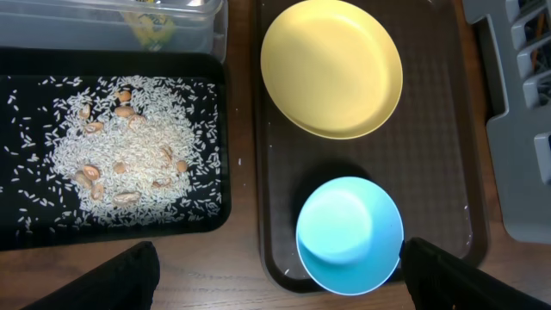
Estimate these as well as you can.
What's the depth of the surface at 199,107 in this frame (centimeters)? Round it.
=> 32cm
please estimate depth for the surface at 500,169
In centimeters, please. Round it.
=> 38cm
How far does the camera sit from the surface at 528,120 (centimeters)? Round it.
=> 35cm
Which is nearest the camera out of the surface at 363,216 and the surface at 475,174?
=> The surface at 363,216
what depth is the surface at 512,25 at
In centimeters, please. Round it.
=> 36cm
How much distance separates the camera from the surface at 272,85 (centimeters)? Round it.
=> 33cm
